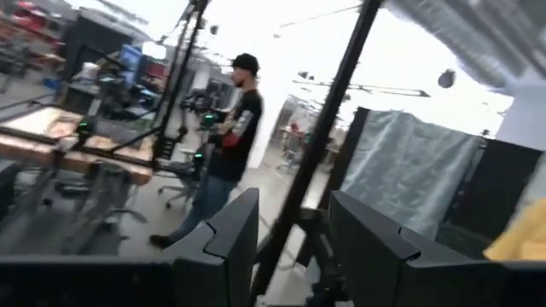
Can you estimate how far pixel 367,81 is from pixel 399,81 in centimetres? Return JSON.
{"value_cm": 42}
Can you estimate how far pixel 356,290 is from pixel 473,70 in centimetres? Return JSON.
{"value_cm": 408}
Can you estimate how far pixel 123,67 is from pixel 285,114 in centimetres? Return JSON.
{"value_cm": 306}
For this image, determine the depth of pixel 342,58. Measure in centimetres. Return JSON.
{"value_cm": 58}
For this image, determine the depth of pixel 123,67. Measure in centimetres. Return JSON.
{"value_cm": 263}
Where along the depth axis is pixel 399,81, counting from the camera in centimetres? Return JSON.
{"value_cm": 372}
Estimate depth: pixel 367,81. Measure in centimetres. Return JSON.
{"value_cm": 384}
